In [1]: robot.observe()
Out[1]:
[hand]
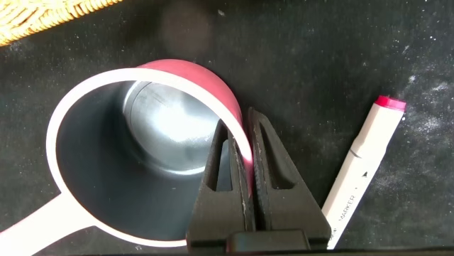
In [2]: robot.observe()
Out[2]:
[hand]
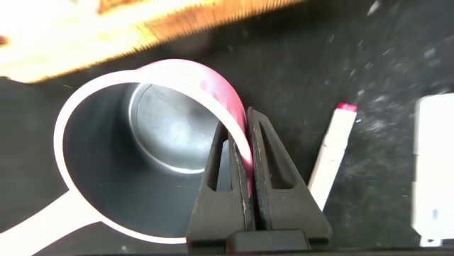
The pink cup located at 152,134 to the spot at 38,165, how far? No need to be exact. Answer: About 183 mm
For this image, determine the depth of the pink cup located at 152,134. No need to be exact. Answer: About 118 mm
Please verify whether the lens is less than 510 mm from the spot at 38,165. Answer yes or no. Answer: Yes
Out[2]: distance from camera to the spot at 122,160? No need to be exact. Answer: About 110 mm
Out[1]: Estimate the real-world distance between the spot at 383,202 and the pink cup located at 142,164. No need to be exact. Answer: About 165 mm
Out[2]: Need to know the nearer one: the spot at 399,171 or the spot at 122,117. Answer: The spot at 122,117
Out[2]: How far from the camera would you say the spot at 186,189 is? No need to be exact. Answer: About 116 mm
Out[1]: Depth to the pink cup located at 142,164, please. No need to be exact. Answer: About 118 mm
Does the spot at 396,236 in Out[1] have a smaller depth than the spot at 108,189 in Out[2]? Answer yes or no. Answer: No
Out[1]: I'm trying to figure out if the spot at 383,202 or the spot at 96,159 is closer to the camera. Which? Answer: The spot at 96,159
